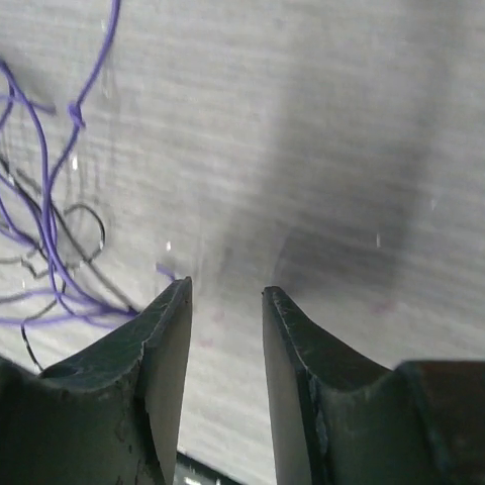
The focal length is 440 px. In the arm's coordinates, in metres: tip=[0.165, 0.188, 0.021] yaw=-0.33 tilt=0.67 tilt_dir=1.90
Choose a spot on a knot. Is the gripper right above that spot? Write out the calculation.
Knot: pixel (75, 111)
Spot straight below the gripper: (238, 281)
Gap right in the image ≈ -0.065 m
Gap up in the image ≈ 0.058 m
Image right, in the arm's axes = (cos(yaw), sin(yaw)) = (cos(-0.33), sin(-0.33)) = (0.946, -0.324)
Image up, in the arm's axes = (-sin(yaw), cos(yaw)) = (0.324, 0.946)
Move = gap right · image right + gap up · image up = -0.065 · (0.946, -0.324) + 0.058 · (0.324, 0.946) = (-0.043, 0.076) m
New position = tip + move = (0.165, 0.188) + (-0.043, 0.076) = (0.122, 0.264) m
Distance to move = √((-0.043)² + 0.076²) = 0.087 m
Lined up (within 0.02 m)? 0.087 ≥ 0.02, so no
